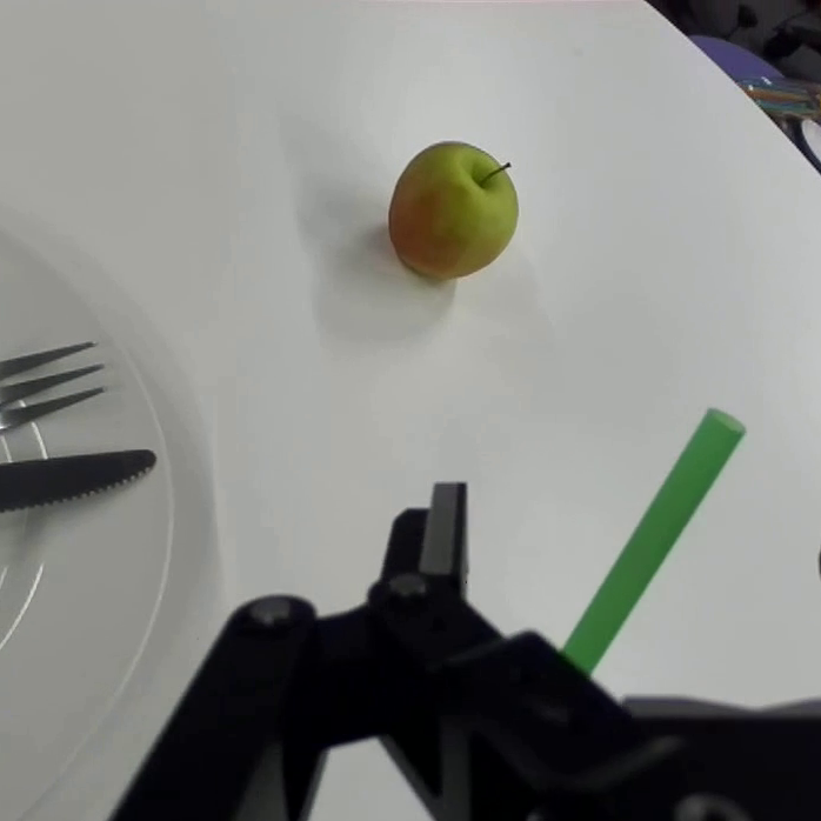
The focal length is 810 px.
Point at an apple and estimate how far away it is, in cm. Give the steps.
Location: (455, 209)
Opposite edges: (421, 275), (483, 151)
Size in pixels = √((483 − 421)² + (275 − 151)²) = 139 px
Real size ≈ 7.2 cm
Distance from the camera = focal length × real size / size in pixels = 810 × 7.2 / 139 = 42.0 cm
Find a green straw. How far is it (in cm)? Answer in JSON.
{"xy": [716, 436], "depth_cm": 14.5}
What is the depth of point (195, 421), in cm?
33.8
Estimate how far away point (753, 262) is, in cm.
70.0
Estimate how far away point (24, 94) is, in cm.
36.5
